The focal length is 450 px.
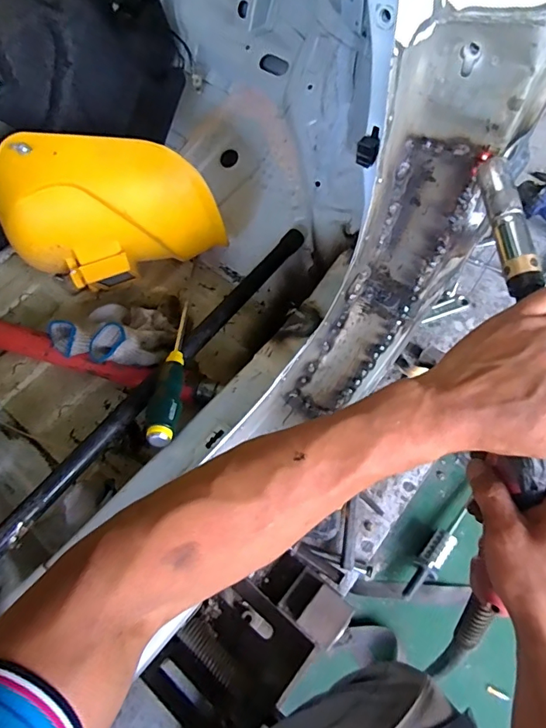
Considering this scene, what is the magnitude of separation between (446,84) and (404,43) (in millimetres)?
69

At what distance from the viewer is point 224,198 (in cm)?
77.0

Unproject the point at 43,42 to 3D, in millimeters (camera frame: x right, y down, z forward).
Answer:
(-339, -475, 671)

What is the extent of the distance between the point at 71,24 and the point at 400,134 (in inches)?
23.73

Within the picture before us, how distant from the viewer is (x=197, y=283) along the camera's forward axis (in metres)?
0.706

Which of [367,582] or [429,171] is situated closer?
[429,171]

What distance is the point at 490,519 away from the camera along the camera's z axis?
12.97 inches

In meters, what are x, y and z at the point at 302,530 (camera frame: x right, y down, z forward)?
(0.019, 0.106, 0.290)

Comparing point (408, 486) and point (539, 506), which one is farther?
point (408, 486)

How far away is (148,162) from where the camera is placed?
553 millimetres

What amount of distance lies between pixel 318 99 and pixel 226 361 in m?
0.434

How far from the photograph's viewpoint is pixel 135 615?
25.2cm

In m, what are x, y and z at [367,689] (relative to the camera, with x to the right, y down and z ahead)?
(0.104, 0.355, 0.495)

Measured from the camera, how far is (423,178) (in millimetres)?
402

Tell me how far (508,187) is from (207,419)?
1.170ft

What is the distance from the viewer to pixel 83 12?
67.4 cm

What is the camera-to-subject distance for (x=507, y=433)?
285mm

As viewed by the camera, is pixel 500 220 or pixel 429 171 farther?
pixel 429 171

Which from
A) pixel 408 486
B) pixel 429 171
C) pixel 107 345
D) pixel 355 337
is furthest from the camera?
pixel 408 486

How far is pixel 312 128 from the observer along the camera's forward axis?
71.1cm

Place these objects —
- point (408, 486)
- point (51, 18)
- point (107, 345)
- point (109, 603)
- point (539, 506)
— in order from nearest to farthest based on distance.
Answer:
1. point (109, 603)
2. point (539, 506)
3. point (107, 345)
4. point (51, 18)
5. point (408, 486)

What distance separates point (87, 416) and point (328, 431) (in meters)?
0.469

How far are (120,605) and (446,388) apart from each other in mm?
235
